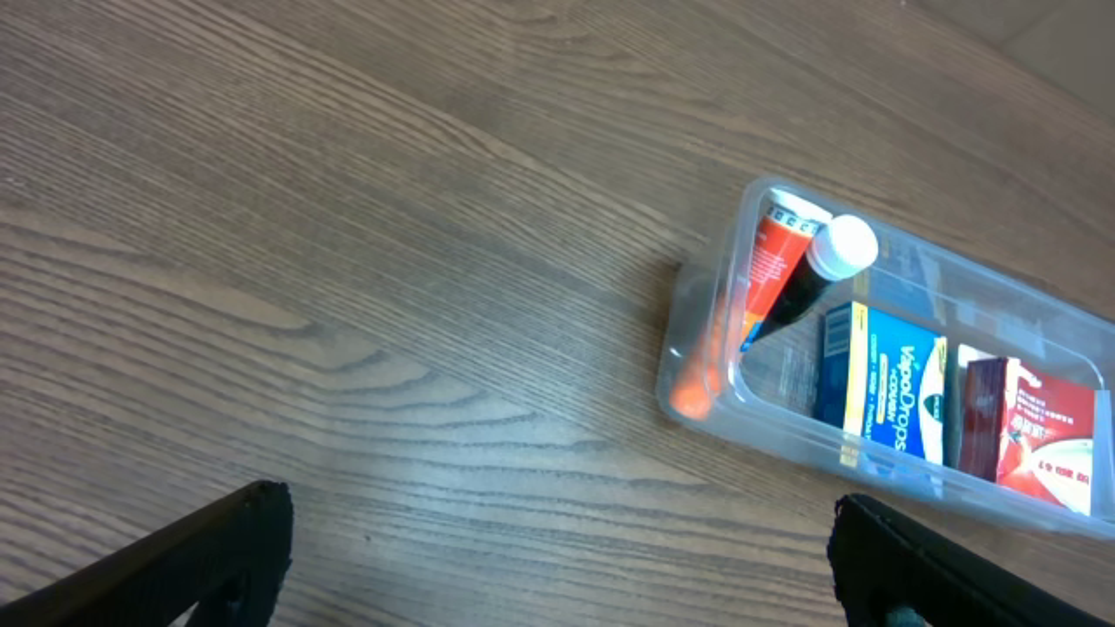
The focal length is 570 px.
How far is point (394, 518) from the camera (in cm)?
29.4
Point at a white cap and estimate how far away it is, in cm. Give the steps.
Pixel: (842, 253)
Endpoints: (814, 267), (870, 229)
Apparent size = sqrt((870 - 814)^2 + (267 - 229)^2) = 68 px
Physical size ≈ 3.4 cm
Depth = focal length * physical size / apparent size = 570 * 3.4 / 68 = 28.5 cm
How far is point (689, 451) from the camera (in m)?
0.35
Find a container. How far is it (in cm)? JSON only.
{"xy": [924, 284], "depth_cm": 35.9}
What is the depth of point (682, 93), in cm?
43.8
